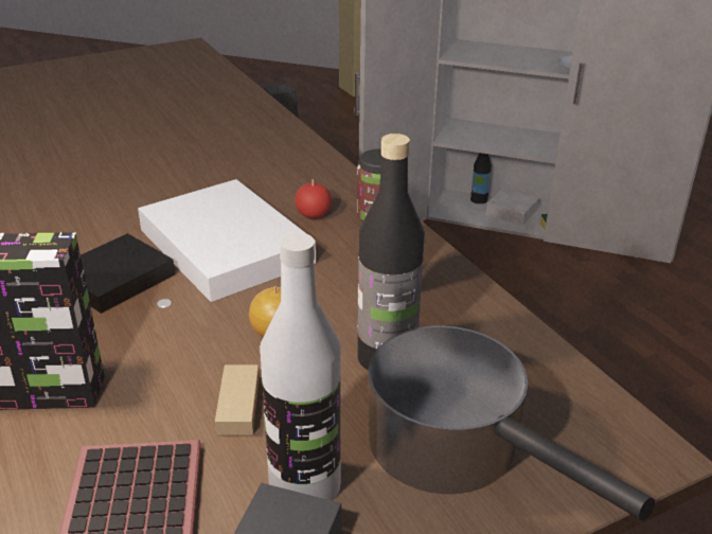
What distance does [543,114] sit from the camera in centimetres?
274.1

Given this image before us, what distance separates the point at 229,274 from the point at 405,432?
41.8 centimetres

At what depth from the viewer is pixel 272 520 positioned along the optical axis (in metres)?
0.79

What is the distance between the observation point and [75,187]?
1449mm

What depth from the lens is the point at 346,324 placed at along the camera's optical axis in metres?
1.12

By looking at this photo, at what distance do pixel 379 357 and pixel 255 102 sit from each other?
39.26 inches

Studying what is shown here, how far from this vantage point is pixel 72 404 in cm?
97.4

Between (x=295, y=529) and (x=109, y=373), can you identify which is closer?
(x=295, y=529)

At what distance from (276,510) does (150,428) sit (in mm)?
221

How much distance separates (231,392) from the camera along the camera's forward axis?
97.2 cm

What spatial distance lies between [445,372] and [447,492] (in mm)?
164

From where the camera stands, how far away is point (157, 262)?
119.3cm

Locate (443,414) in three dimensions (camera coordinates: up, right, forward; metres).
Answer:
(-0.172, 0.102, 0.971)

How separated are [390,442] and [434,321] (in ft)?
0.95

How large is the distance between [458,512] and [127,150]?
1016mm

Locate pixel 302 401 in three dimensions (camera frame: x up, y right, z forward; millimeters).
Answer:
(-124, -50, 771)

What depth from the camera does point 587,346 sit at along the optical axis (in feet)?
7.41

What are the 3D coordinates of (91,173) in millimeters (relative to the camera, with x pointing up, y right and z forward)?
(170, -478, 1495)

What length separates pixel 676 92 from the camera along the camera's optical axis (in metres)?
2.34
